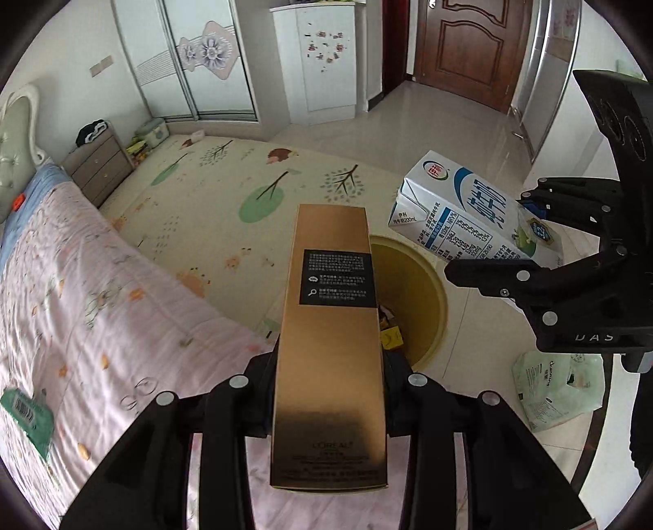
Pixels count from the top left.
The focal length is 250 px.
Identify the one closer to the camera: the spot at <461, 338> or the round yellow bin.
The round yellow bin

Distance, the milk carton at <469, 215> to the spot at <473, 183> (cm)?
About 3.4 cm

